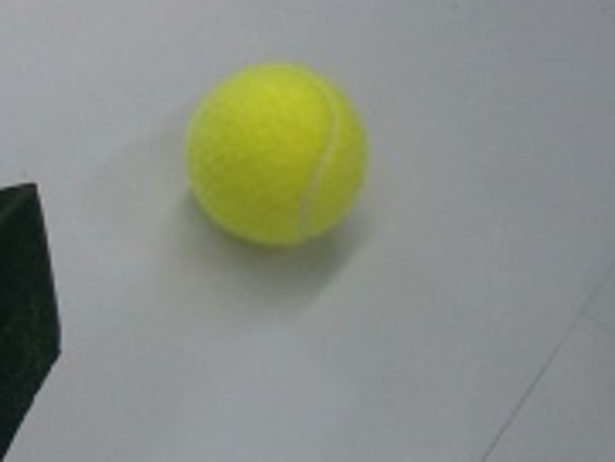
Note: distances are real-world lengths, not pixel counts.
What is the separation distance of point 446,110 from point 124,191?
0.166 m

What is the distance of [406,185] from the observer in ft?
1.091

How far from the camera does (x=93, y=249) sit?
0.277m

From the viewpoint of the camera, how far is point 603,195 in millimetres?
356

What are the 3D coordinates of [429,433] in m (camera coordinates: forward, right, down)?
(0.259, 0.044, 0.073)

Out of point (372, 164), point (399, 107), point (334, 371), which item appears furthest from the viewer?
point (399, 107)

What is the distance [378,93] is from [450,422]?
0.172 meters

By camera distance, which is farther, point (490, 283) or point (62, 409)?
point (490, 283)

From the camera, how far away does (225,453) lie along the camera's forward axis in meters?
0.239

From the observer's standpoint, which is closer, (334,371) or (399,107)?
(334,371)

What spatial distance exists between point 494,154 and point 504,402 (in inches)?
5.22

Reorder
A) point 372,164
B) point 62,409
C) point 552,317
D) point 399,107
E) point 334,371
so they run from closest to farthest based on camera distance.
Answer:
point 62,409
point 334,371
point 552,317
point 372,164
point 399,107

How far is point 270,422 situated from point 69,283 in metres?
0.088

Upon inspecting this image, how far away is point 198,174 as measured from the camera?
26.4 cm

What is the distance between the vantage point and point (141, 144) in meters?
0.314

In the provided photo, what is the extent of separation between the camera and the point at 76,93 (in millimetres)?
323

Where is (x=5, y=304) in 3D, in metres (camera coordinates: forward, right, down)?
(0.086, -0.035, 0.009)

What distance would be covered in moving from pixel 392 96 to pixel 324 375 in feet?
0.527

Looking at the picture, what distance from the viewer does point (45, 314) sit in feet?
0.313

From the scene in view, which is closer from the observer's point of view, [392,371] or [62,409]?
[62,409]

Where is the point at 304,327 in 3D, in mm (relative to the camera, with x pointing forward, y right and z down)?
(275, -1, 37)

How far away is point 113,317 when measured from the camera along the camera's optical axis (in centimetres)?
26.1

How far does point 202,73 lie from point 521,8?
20.4cm
